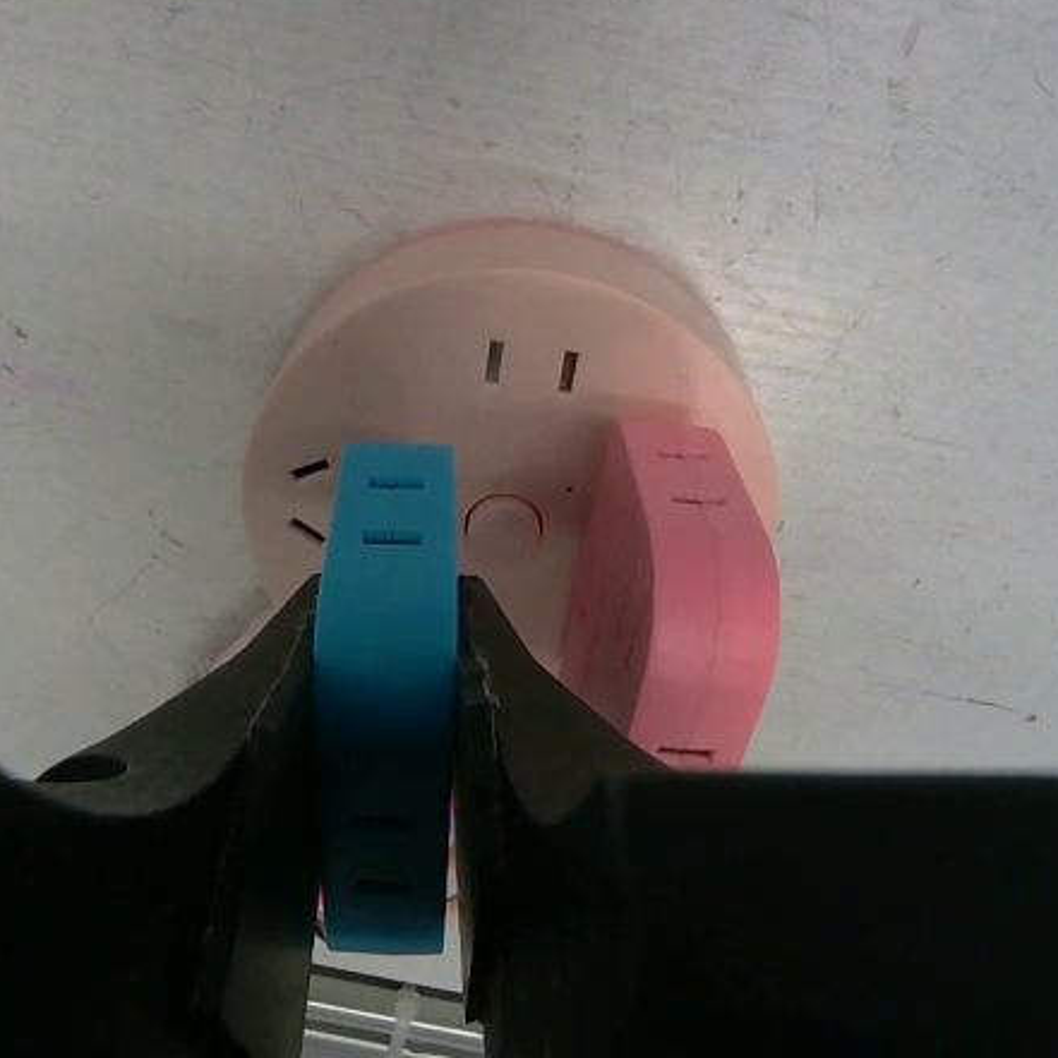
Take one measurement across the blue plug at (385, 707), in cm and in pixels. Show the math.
Real size ≈ 6.9 cm
Edge pixels: (385, 445), (385, 951)
Size in pixels = 951 − 445 = 506 px
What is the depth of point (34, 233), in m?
0.185
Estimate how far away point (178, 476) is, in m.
0.211
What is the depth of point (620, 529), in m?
0.142
